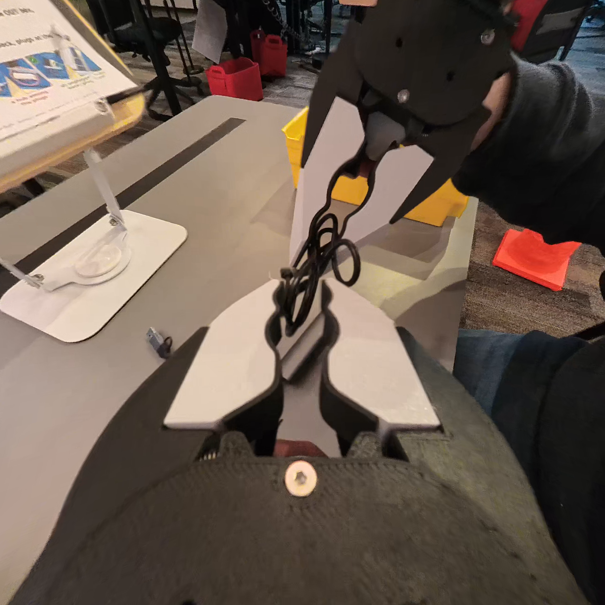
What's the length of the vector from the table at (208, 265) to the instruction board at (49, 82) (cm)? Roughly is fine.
23 cm.
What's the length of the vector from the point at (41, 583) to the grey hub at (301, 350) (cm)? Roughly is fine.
25 cm.
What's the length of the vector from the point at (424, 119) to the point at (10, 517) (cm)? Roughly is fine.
43 cm.
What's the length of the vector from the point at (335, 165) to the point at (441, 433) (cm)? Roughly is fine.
15 cm.
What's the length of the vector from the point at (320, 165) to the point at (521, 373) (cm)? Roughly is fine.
32 cm.
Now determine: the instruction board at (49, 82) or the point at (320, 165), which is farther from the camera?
The instruction board at (49, 82).
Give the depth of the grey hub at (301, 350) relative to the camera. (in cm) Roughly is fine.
29 cm.
